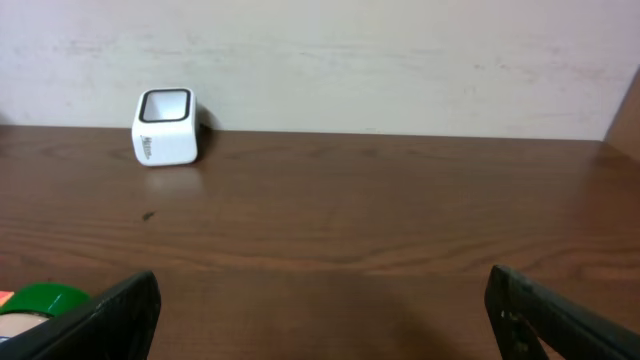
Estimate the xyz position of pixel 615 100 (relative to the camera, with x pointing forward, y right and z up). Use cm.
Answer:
(57.9, 53.7, 14.0)

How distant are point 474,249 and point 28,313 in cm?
38.0

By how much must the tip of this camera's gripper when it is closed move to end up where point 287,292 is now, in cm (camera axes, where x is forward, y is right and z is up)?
(20.2, -2.7, -6.9)

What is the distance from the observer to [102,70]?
0.564m

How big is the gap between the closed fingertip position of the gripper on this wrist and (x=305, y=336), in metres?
0.189

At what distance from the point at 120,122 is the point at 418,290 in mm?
601

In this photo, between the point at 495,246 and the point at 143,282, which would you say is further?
the point at 495,246

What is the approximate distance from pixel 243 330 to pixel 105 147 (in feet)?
1.459

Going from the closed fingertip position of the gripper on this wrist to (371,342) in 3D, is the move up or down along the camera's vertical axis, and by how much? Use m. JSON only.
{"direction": "down", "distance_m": 0.095}

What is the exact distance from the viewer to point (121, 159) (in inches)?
20.08

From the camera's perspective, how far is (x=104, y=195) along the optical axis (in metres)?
0.425

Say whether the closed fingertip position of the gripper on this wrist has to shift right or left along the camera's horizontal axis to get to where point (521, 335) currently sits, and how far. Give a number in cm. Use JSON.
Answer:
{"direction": "right", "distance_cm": 5.2}

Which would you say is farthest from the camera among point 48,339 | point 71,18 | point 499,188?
point 71,18

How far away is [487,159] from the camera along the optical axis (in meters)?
0.536

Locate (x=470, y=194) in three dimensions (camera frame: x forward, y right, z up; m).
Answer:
(0.444, 0.211, -0.022)

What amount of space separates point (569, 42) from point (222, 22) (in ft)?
1.871

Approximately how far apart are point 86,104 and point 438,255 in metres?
0.648

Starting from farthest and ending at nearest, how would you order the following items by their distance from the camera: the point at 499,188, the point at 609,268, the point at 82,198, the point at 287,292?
1. the point at 499,188
2. the point at 82,198
3. the point at 609,268
4. the point at 287,292

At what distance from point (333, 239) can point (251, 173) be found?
0.184 meters

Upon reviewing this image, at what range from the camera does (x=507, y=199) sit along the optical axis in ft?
1.425

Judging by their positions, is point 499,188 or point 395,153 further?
point 395,153

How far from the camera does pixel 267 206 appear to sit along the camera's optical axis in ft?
1.344

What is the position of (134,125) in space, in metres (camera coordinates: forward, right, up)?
(0.471, -0.267, 0.077)

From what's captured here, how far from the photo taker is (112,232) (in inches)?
14.27

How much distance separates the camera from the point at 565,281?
0.314 metres

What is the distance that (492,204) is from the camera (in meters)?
0.424

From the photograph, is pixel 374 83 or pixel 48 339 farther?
pixel 374 83
